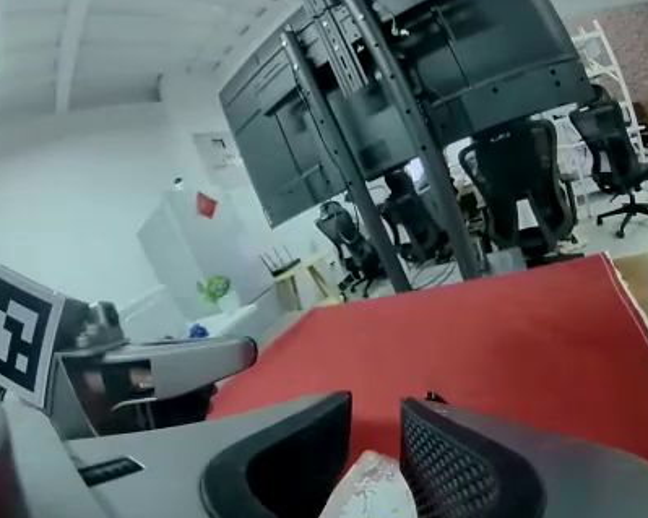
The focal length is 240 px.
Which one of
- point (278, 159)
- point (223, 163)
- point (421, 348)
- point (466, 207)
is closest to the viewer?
point (421, 348)

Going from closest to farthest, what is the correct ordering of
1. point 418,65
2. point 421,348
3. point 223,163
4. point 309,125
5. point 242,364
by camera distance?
point 242,364 < point 421,348 < point 418,65 < point 309,125 < point 223,163

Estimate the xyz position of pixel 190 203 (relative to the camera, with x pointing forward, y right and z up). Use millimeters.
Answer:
(1556, -871, 356)

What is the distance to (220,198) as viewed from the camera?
5.694ft

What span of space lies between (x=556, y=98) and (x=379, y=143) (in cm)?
47.9

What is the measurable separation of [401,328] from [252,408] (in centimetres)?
26.8

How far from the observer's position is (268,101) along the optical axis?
76.6 cm

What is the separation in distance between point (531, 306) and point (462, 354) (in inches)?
4.44

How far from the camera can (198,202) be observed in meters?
1.603

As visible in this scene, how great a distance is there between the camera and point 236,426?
7.3 cm

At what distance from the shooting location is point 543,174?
2.987 ft

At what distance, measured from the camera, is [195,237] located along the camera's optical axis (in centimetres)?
153.1

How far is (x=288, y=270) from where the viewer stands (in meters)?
2.118

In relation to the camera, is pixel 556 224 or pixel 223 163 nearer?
pixel 556 224

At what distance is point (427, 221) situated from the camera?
1802mm

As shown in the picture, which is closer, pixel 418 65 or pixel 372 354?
pixel 372 354

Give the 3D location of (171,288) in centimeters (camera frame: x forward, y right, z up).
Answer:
(171.0, -111.2, -19.8)

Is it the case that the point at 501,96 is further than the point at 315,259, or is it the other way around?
the point at 315,259

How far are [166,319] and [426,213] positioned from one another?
69.93 inches

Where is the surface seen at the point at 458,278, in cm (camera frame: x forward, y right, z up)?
(65.0, 39.4, -5.6)

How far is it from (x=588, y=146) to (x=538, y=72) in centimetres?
185.6

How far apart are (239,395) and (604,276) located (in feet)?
1.942

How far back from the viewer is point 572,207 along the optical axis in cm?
100.6
